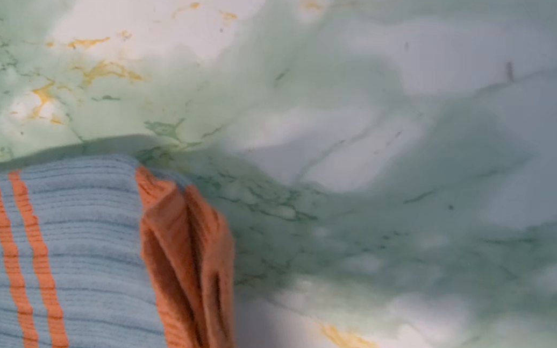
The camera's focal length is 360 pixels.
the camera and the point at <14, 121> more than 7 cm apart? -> Yes.
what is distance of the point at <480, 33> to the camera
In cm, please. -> Looks like 9.9 cm.
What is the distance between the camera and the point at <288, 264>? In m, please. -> Depth: 0.125 m.
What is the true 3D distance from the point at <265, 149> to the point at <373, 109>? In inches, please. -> I'd say 1.3 in.
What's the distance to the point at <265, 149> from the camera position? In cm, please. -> Around 11.7 cm.
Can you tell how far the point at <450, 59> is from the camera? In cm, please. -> That's 10.1 cm.
